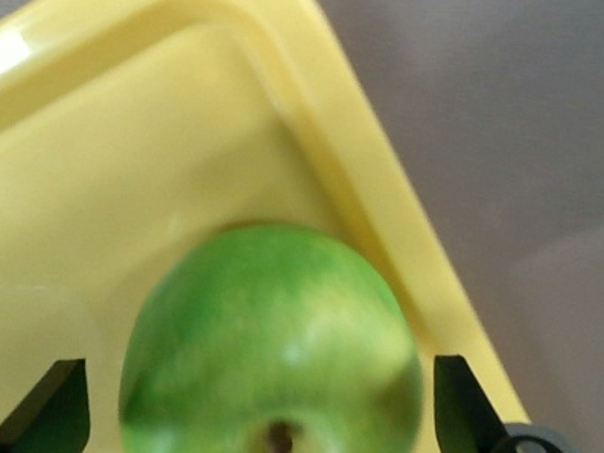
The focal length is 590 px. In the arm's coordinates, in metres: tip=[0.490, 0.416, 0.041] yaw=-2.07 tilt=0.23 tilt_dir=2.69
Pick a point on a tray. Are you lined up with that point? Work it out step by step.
Tray: at (3, 204)
Spot straight below the gripper: (261, 368)
Error right in the picture ~ -0.081 m
Error up in the picture ~ 0.036 m
Picture right, in the arm's axes = (cos(yaw), sin(yaw)) = (cos(-2.07), sin(-2.07)) = (-0.479, -0.878)
Picture up, in the arm's axes = (-sin(yaw), cos(yaw)) = (0.878, -0.479)
Move = error right * picture right + error up * picture up = -0.081 * (-0.479, -0.878) + 0.036 * (0.878, -0.479) = (0.070, 0.054) m
Goal = tip + move = (0.490, 0.416) + (0.070, 0.054) = (0.560, 0.470) m
Length of the move = sqrt(0.070**2 + 0.054**2) = 0.088 m
Lined up (within 0.02 m)? 0.088 >= 0.02, so no
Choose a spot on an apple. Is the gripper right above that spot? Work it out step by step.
Apple: at (271, 379)
Spot straight below the gripper: (261, 368)
Error right in the picture ~ 0.004 m
Error up in the picture ~ 0.019 m
Picture right, in the arm's axes = (cos(yaw), sin(yaw)) = (cos(-2.07), sin(-2.07)) = (-0.479, -0.878)
Picture up, in the arm's axes = (-sin(yaw), cos(yaw)) = (0.878, -0.479)
Move = error right * picture right + error up * picture up = 0.004 * (-0.479, -0.878) + 0.019 * (0.878, -0.479) = (0.015, -0.013) m
Goal = tip + move = (0.490, 0.416) + (0.015, -0.013) = (0.505, 0.403) m
Length of the move = sqrt(0.015**2 + (-0.013)**2) = 0.01985 m
Lined up (within 0.02 m)? 0.01985 < 0.02, so yes
